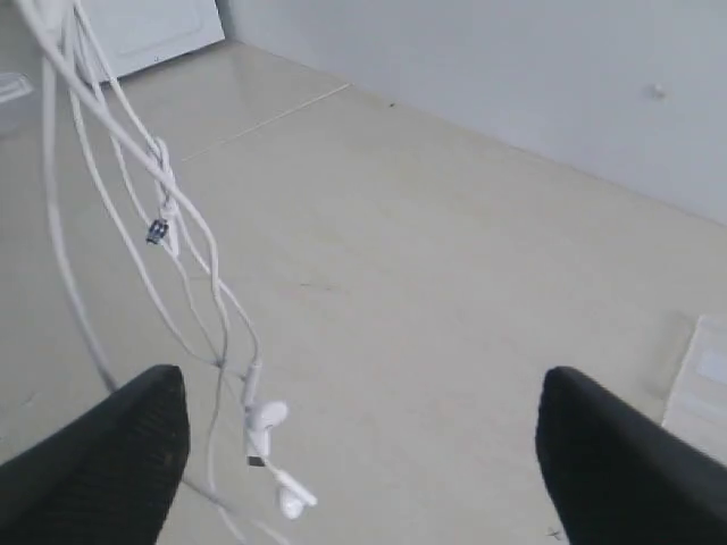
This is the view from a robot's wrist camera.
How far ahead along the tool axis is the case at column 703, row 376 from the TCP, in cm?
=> about 28.1 centimetres
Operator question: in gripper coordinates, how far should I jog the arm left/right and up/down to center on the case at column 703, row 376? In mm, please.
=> 273 millimetres right / 176 millimetres down
